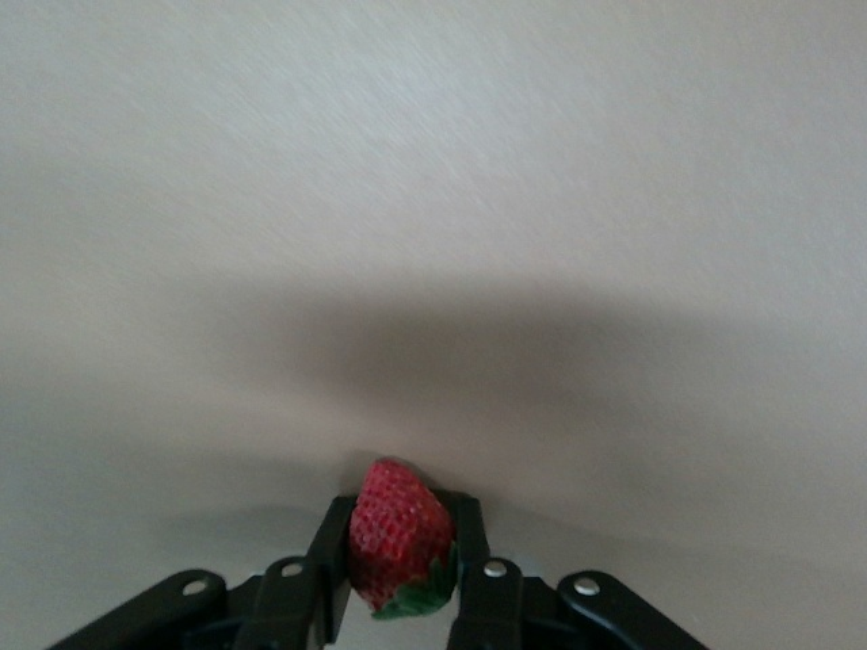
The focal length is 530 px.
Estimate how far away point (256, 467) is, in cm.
15.2
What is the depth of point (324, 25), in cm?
12.7
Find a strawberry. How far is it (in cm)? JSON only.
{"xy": [401, 528], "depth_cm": 13.2}
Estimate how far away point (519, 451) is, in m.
0.148
